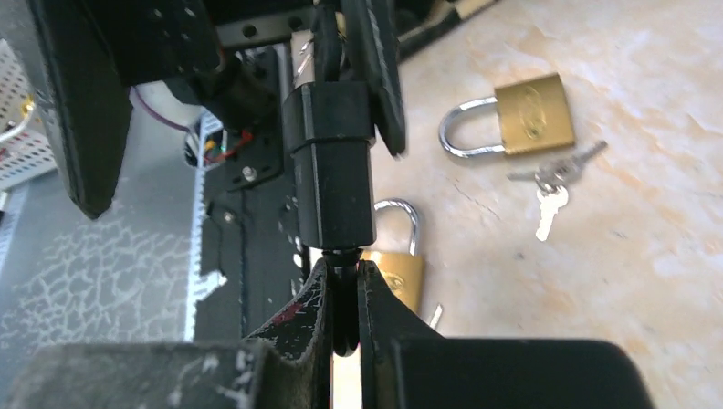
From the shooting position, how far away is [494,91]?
0.346m

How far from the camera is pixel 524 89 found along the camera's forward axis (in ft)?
1.038

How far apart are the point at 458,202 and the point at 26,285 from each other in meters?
0.545

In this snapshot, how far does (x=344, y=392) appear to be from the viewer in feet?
0.936

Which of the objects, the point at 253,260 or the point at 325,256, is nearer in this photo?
the point at 325,256

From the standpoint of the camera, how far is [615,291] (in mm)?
244

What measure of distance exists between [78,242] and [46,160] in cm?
17.0

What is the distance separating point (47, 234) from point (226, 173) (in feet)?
1.004

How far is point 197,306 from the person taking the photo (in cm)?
37.0

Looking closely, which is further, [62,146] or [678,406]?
[678,406]

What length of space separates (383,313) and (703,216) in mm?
258

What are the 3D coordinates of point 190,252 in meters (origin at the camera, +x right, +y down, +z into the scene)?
(-0.176, 0.049, 0.405)

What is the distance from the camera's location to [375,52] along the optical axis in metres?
0.117

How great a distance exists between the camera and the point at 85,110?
11.9 centimetres

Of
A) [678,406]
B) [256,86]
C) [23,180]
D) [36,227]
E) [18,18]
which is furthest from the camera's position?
[23,180]

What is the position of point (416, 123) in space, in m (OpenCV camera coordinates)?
(0.051, -0.074, 0.366)

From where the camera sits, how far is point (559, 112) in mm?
296

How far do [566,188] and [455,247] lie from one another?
3.56 inches

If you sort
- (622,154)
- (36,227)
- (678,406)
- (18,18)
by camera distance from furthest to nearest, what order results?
1. (36,227)
2. (622,154)
3. (678,406)
4. (18,18)

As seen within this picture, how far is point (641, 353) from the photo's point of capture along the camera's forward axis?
225 millimetres

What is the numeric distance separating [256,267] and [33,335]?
308 mm

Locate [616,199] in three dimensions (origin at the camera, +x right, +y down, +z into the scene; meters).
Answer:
(0.175, -0.003, 0.267)

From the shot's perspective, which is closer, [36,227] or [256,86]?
[256,86]
